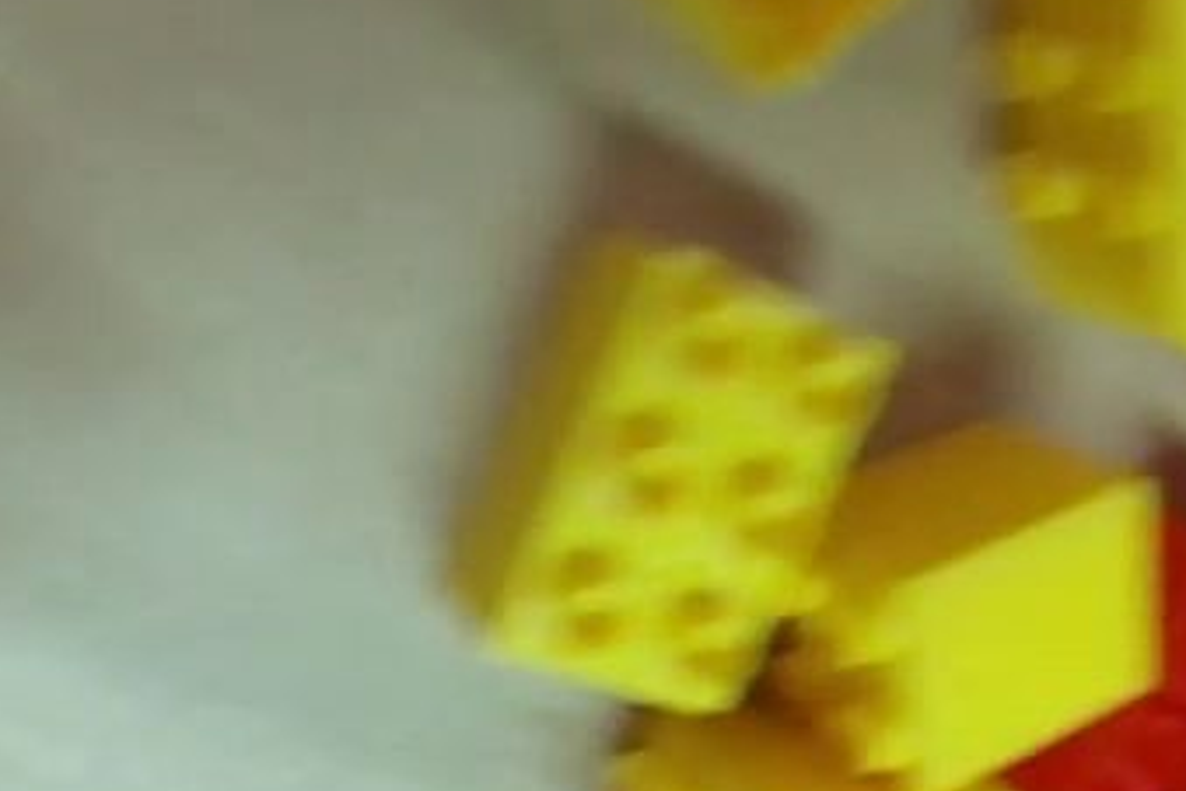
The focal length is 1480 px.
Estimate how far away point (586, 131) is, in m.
0.167
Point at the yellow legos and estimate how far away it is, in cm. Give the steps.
Location: (687, 460)
Edges: (587, 684), (757, 277)
Apparent span = √((757 - 587)² + (684 - 277)²) = 441 px
Real span ≈ 4.8 cm
Depth = focal length × real span / apparent span = 1480 × 4.8 / 441 = 16.1 cm
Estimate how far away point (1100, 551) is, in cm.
18.0
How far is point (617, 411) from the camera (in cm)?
15.4
